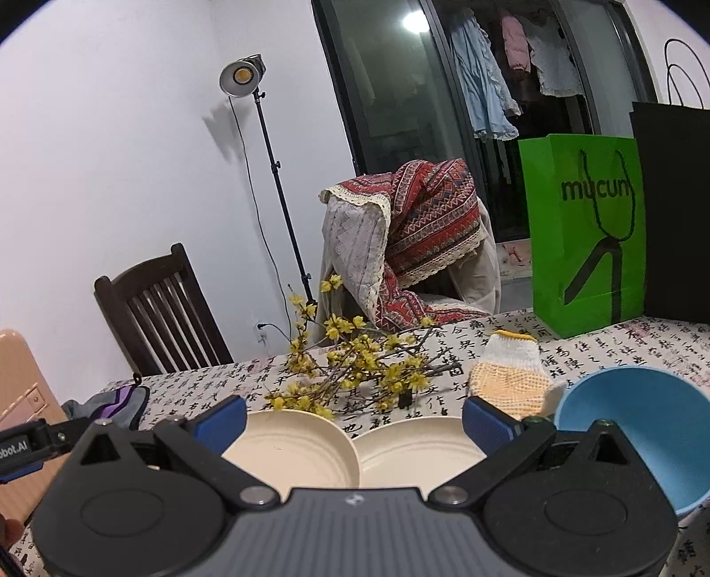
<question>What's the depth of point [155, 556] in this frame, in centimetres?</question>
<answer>~3.3 centimetres</answer>
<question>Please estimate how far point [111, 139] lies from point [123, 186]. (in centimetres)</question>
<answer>~17.0 centimetres</answer>
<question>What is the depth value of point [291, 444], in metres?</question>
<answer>~0.296 metres</answer>
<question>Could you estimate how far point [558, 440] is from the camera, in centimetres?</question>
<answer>~7.6 centimetres</answer>
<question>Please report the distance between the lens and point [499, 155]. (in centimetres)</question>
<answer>~243.5 centimetres</answer>
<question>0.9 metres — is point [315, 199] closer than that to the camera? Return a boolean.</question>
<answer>false</answer>
